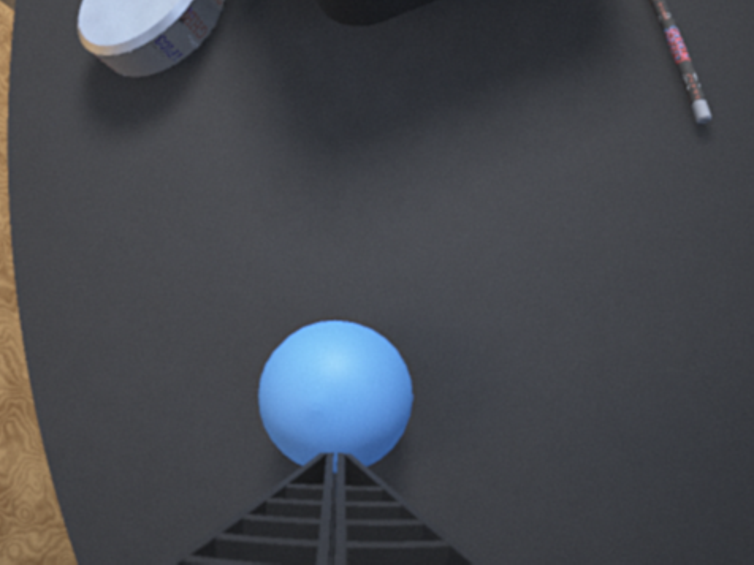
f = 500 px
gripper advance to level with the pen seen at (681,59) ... 7.3 centimetres.
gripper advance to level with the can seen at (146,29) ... 10.5 centimetres.
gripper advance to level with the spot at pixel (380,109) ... 10.8 centimetres.
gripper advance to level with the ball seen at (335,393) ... 3.4 centimetres.
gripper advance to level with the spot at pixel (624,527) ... 5.2 centimetres.
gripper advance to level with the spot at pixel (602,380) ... 6.7 centimetres.
